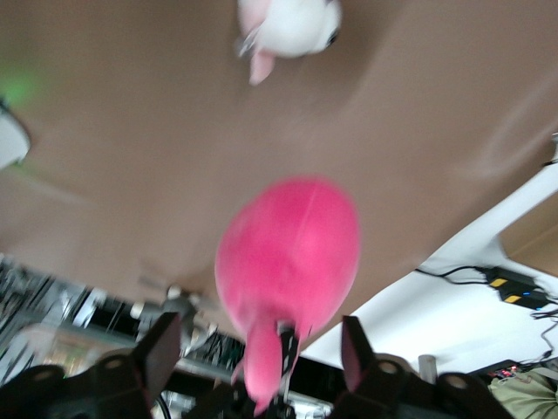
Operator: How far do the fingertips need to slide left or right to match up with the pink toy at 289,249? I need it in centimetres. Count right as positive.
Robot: 1.7
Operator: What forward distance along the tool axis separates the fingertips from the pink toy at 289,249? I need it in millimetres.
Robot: 126
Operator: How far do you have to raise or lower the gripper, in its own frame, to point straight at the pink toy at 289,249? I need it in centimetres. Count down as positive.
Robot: -2.1
